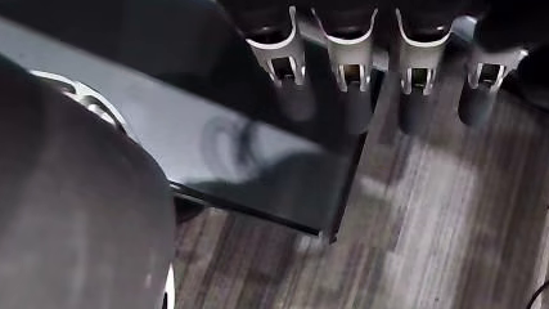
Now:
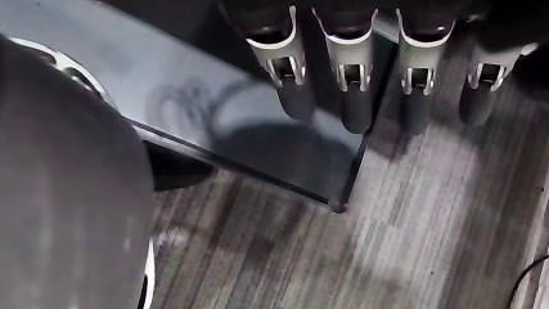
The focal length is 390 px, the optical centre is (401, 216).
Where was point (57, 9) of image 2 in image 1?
[39, 59]
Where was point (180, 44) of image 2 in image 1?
[162, 85]
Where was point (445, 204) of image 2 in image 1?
[446, 227]
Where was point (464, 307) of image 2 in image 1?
out of view
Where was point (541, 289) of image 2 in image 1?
out of view
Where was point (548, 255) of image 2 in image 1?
out of view
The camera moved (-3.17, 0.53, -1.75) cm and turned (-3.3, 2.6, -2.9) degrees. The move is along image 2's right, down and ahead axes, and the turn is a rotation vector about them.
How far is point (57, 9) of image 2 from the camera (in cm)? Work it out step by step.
In image 1: (39, 59)
Lens distortion: small
Without the rotation = (39, 59) rotated by (3.3, -2.6, 2.9) degrees = (4, 4)
Shift in x = 4 - 57 = -53 px
Pixels from centre = 4 - 401 = -397 px
Depth = (focal length * move right - pixels from centre * move ahead) / shift = (390 * (-3.17) - (-397) * (-1.75)) / (-53) = (-1236.3 - 694.75) / (-53) = -1931.05 / (-53) = 36.4 cm
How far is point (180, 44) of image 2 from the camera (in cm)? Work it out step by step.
In image 1: (162, 85)
Lens distortion: small
Without the rotation = (162, 85) rotated by (3.3, -2.6, 2.9) degrees = (139, 42)
Shift in x = 139 - 180 = -41 px
Pixels from centre = 139 - 401 = -262 px
Depth = (focal length * move right - pixels from centre * move ahead) / shift = (390 * (-3.17) - (-262) * (-1.75)) / (-41) = (-1236.3 - 458.5) / (-41) = -1694.8 / (-41) = 41.3 cm
